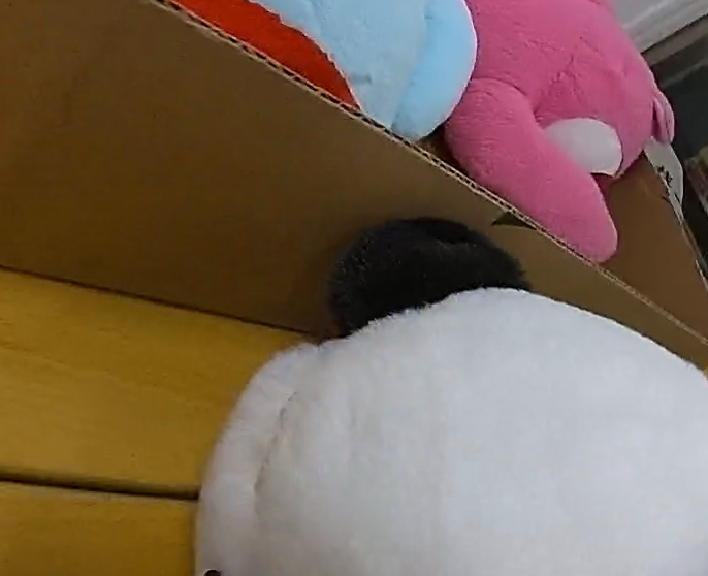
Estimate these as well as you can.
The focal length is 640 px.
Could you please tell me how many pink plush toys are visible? There is one pink plush toy visible.
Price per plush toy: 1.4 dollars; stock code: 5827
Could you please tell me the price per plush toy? 1.4 dollars
Measured from the camera, is the point at (69, 437) farther than the white plush seen at (485, 569)? Yes
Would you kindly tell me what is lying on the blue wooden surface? The wooden surface is yellow, not blue; a white plush toy is on it
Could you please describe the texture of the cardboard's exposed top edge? Corrugated, with small ridges
